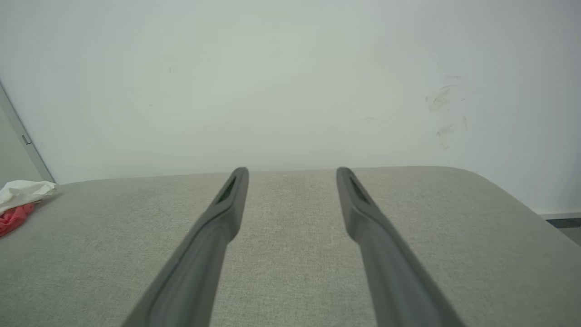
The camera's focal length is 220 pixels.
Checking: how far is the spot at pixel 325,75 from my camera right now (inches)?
23.5 inches
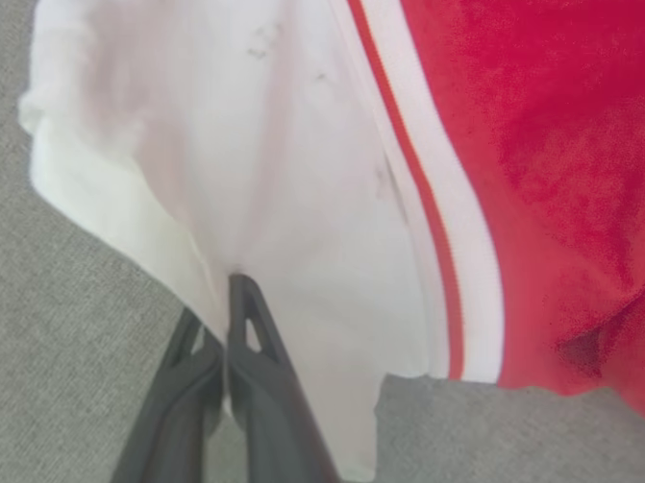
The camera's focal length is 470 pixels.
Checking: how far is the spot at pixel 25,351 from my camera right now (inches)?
6.0 inches
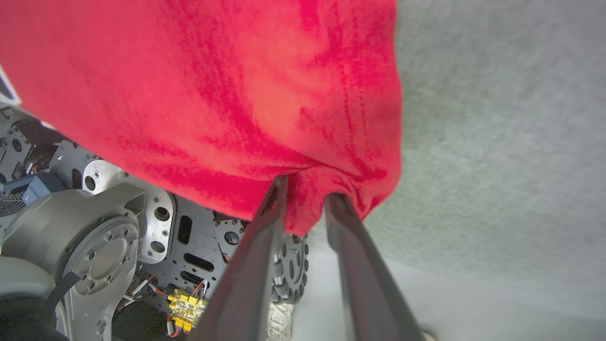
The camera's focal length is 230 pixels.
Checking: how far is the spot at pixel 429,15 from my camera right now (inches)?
3.1 inches
